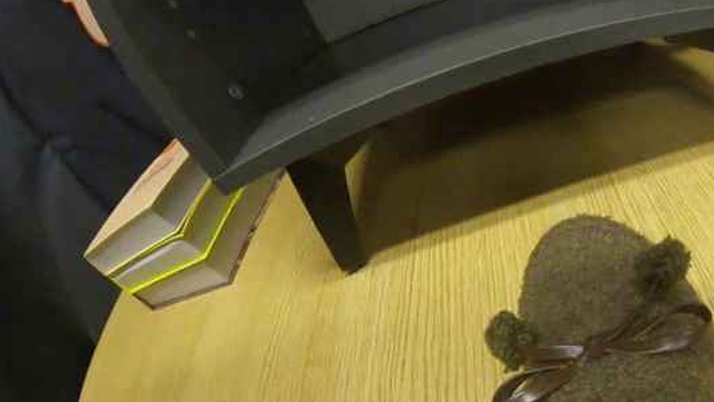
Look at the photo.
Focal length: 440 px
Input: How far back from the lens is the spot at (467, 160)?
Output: 31.6 centimeters
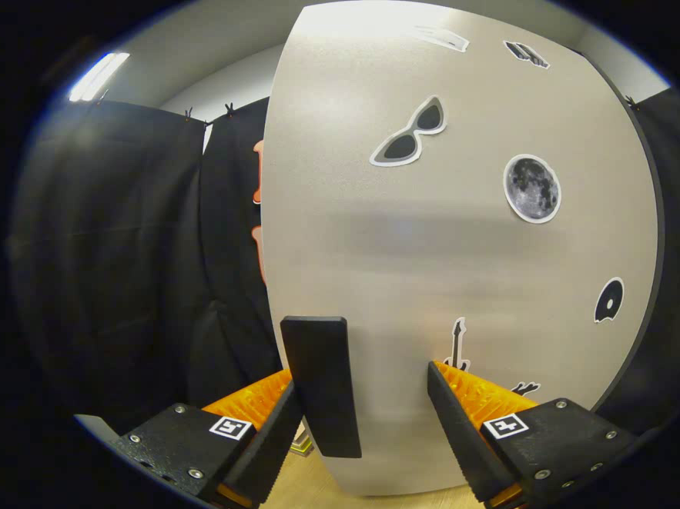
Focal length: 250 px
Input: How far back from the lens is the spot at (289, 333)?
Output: 11.9 centimeters
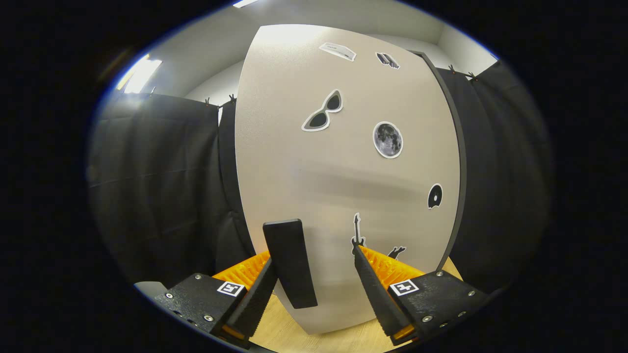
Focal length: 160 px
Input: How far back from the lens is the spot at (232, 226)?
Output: 94.2 centimeters
